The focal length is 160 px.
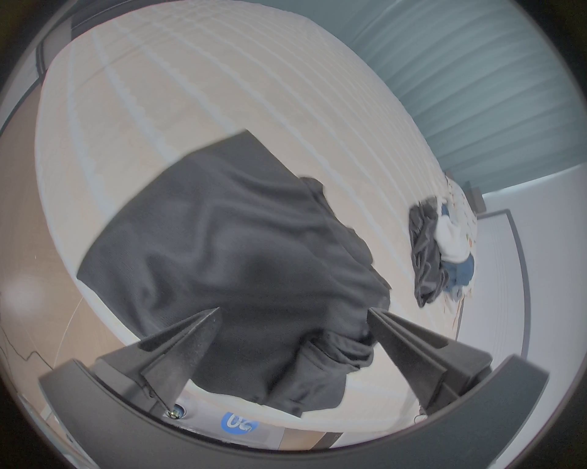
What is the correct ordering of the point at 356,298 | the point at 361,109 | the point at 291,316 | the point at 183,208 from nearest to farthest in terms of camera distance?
the point at 183,208
the point at 291,316
the point at 356,298
the point at 361,109

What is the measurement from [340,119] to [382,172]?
0.14 metres

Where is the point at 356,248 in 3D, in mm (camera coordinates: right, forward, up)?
(78, 187, -17)

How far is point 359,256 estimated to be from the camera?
0.611ft

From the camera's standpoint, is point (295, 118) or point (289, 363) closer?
point (289, 363)

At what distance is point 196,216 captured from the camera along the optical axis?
0.11m

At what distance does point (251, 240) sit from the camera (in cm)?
13.0

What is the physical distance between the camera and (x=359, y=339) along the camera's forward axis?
0.17 m

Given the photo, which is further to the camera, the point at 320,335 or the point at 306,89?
the point at 306,89

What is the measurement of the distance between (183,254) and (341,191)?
0.21 m

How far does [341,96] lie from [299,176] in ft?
0.99

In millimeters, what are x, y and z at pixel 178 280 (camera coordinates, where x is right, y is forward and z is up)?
(-83, 97, -34)

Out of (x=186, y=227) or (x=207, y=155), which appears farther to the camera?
(x=207, y=155)

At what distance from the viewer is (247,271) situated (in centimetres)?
12.4

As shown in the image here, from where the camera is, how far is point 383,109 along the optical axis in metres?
0.44

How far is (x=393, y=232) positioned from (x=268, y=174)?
258mm

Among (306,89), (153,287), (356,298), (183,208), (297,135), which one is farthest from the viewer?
(306,89)

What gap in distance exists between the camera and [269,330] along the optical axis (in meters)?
0.12

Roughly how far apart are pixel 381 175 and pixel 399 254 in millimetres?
166

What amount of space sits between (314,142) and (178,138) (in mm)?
178

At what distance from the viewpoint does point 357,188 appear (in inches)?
9.50

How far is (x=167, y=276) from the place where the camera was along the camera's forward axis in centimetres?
9.3

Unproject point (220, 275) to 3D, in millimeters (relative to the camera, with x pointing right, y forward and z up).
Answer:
(-55, 113, -32)
